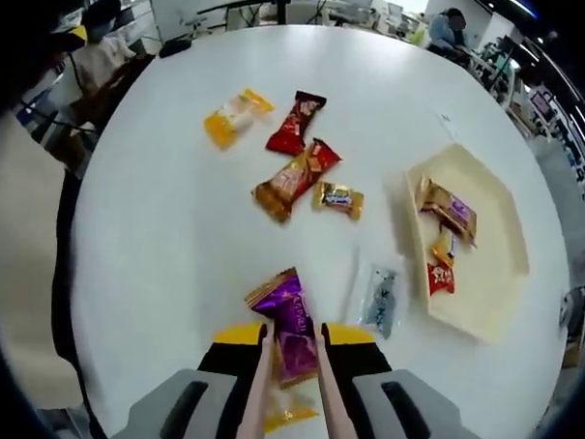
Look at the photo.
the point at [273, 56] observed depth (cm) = 28.5
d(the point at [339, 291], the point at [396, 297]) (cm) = 4.7
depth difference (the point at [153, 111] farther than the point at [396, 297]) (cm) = 9.1
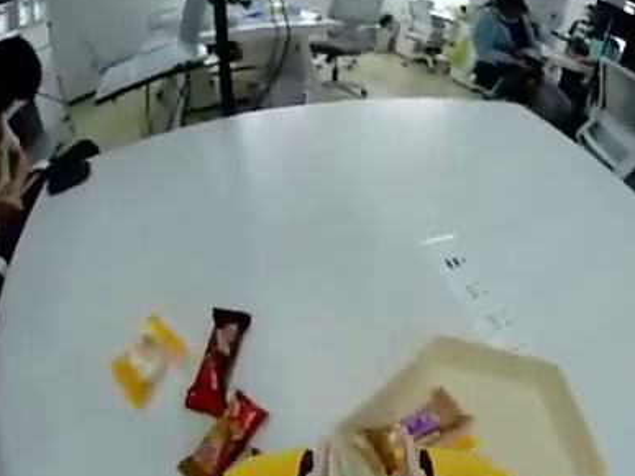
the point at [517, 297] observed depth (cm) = 32.6
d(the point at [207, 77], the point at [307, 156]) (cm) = 280.6
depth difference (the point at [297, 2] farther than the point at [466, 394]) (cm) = 343.1
